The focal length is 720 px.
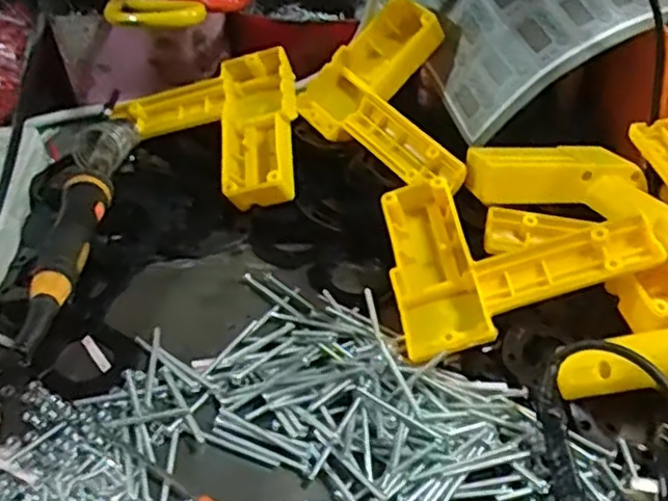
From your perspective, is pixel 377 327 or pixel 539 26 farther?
pixel 539 26

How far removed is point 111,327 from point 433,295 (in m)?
0.196

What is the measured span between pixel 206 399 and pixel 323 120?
0.237m

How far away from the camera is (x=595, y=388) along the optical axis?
0.384 meters

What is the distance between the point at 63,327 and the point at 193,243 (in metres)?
0.107

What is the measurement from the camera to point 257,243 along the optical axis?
505 mm

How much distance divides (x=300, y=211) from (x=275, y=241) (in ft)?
0.091

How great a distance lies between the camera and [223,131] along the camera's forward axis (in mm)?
519

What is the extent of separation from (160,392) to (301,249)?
0.461ft

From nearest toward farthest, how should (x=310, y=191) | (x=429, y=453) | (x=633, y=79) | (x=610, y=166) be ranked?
(x=429, y=453) < (x=610, y=166) < (x=310, y=191) < (x=633, y=79)

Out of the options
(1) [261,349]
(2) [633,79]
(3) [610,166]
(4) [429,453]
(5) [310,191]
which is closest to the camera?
(4) [429,453]

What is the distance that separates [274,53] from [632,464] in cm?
36.6

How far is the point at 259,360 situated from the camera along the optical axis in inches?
15.95

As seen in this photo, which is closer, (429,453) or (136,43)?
(429,453)

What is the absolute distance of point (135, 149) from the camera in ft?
1.769

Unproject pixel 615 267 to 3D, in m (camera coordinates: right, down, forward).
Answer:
(0.152, 0.009, 0.384)

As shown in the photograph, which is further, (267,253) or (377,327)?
(267,253)

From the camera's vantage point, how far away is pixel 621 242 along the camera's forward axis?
0.399 meters

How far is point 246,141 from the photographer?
529 mm

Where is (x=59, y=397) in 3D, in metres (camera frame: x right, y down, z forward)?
(-0.151, 0.081, 0.404)

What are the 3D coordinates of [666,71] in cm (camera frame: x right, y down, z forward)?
(22.2, -12.0, 47.6)

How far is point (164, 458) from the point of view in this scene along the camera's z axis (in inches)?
14.90

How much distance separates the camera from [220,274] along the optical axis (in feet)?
1.585
